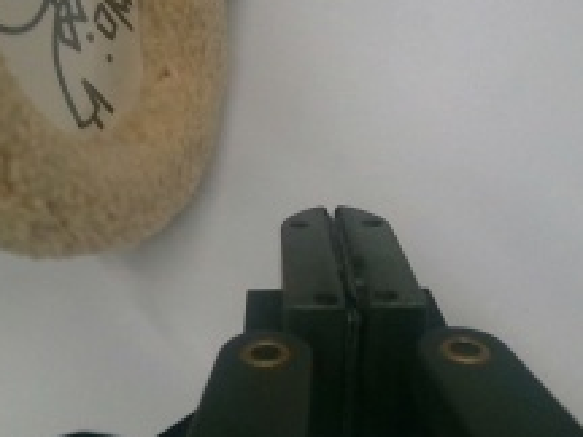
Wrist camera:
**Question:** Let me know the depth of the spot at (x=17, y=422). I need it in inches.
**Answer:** Roughly 6.7 in.

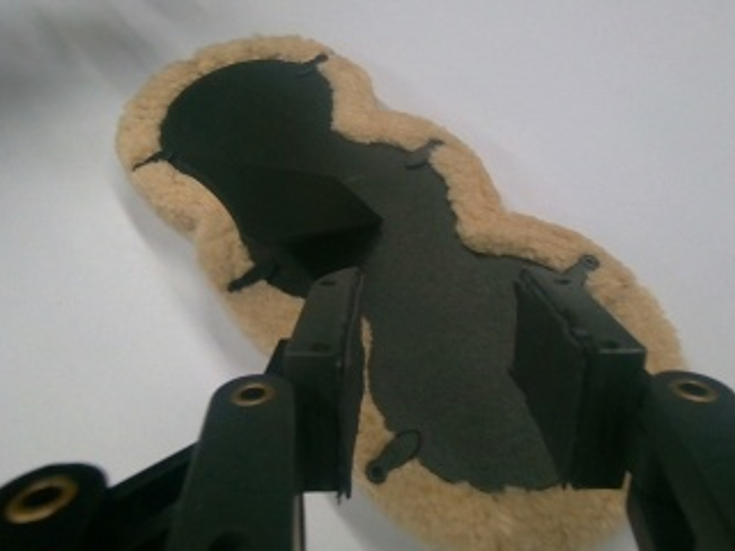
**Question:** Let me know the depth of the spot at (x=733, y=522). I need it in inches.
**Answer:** Roughly 1.8 in.

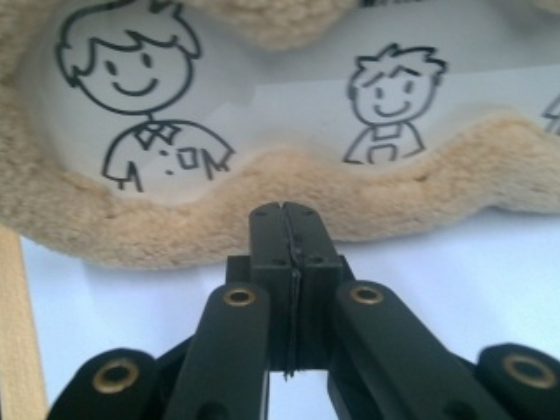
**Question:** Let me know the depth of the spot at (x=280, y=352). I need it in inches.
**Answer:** Roughly 3.3 in.

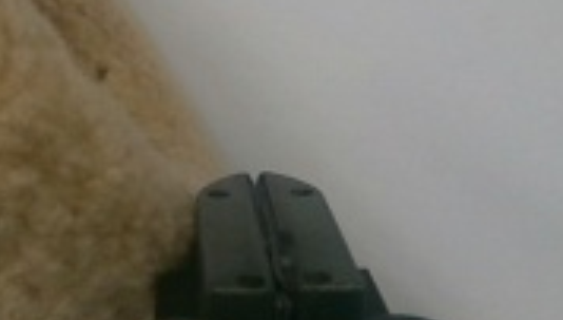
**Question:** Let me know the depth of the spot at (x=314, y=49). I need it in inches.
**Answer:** Roughly 7.9 in.

